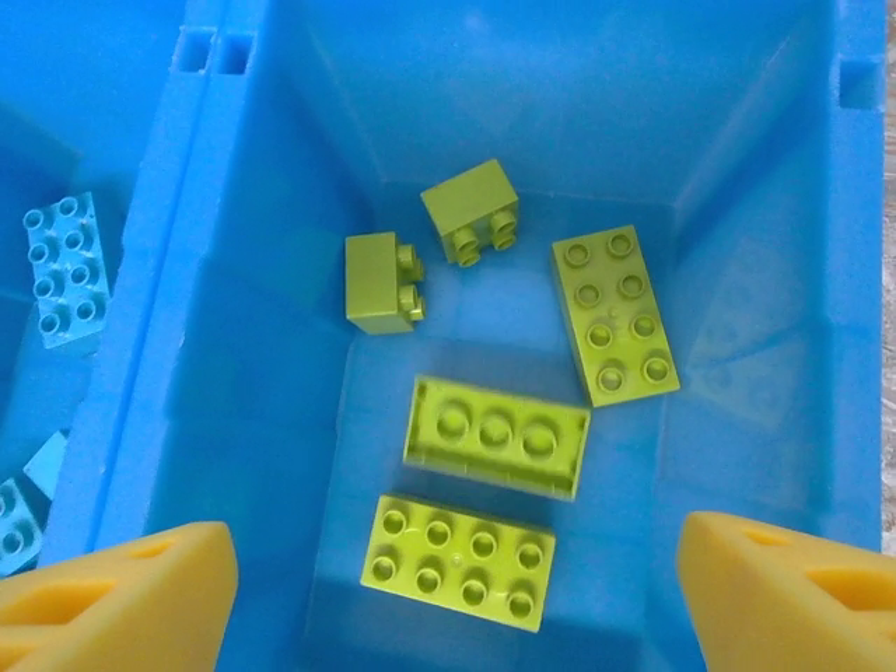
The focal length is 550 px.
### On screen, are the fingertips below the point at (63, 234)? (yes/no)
Yes.

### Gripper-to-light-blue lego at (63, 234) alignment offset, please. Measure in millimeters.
Move 167 mm to the left and 12 mm up to align with the light-blue lego at (63, 234).

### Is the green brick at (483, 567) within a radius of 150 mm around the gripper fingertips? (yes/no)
Yes.

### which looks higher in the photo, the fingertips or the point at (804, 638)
In the photo, the fingertips appear higher than the point at (804, 638).

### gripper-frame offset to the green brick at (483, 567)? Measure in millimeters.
Using the gripper's own axes, the move from the fingertips to the green brick at (483, 567) is 11 mm to the right, 80 mm down and 67 mm forward.

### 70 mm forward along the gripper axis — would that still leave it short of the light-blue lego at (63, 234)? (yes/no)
Yes.

